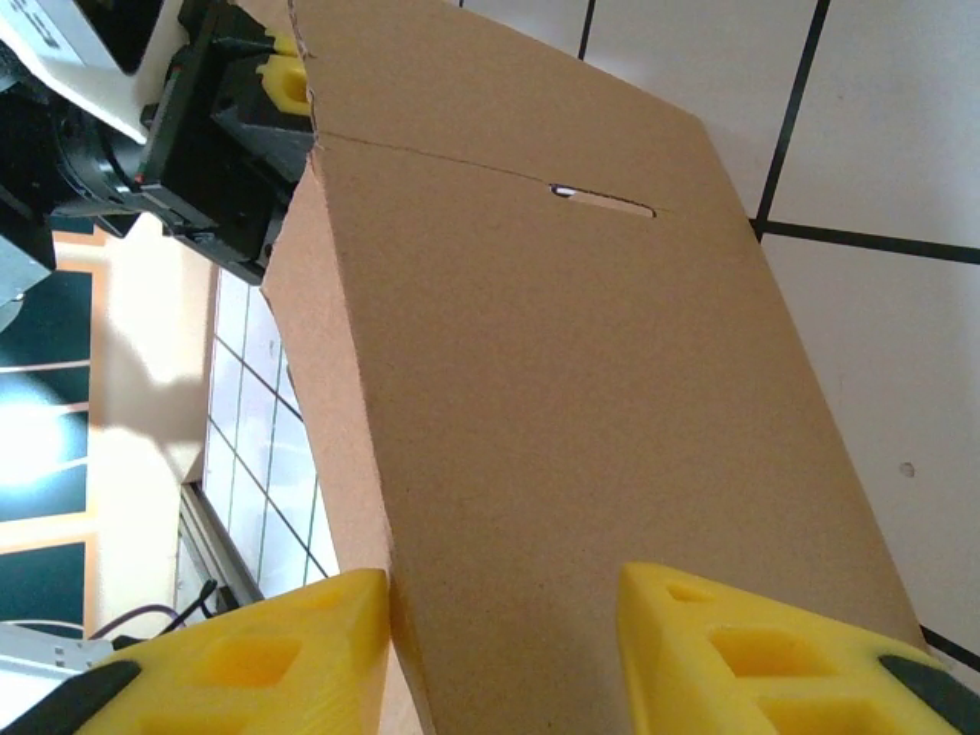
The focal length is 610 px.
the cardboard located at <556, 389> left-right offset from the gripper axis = Right: 1.1 centimetres
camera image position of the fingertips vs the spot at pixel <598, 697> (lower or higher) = Higher
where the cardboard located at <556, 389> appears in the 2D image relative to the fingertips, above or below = Above
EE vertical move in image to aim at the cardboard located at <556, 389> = Up
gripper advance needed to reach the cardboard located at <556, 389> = 3.8 centimetres
